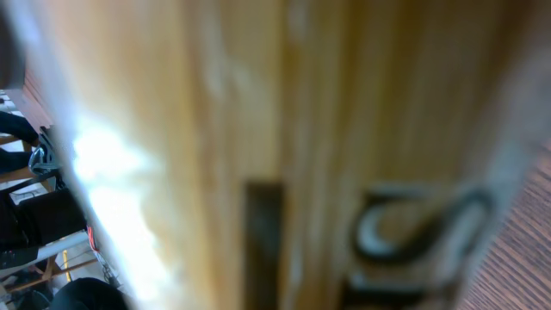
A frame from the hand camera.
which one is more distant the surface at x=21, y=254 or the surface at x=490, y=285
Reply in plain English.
The farther one is the surface at x=21, y=254.
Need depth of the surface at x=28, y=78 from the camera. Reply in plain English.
That's 461 mm.
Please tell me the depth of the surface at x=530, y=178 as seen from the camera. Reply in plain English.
Roughly 147 mm from the viewpoint.
